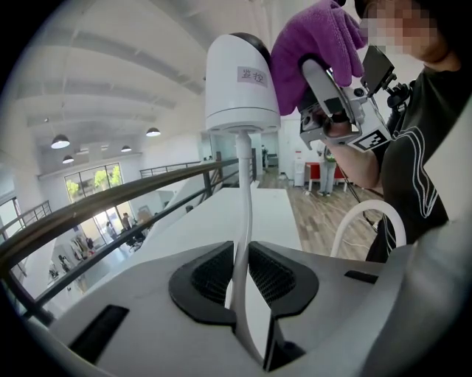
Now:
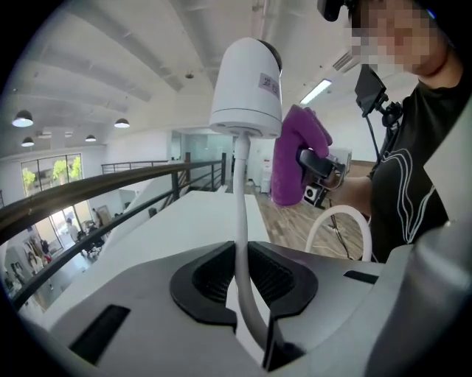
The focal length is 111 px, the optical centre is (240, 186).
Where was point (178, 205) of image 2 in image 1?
[209, 202]
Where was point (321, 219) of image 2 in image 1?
[349, 217]
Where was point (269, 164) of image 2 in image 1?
[301, 155]
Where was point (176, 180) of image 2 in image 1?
[208, 178]
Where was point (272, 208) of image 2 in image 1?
[307, 203]
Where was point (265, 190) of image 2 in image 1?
[298, 183]
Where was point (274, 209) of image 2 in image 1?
[309, 203]
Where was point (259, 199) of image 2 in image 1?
[293, 193]
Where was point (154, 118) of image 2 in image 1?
[182, 123]
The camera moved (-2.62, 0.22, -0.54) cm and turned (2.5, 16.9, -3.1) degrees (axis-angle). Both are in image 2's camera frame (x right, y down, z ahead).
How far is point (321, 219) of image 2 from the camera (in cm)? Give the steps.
Match in image 1: (349, 217)
Lens distortion: too large to triangulate
Depth by eye ~ 17.0 cm
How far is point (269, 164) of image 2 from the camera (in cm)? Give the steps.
Match in image 1: (301, 155)
Lens distortion: too large to triangulate
Depth by eye ~ 395.1 cm
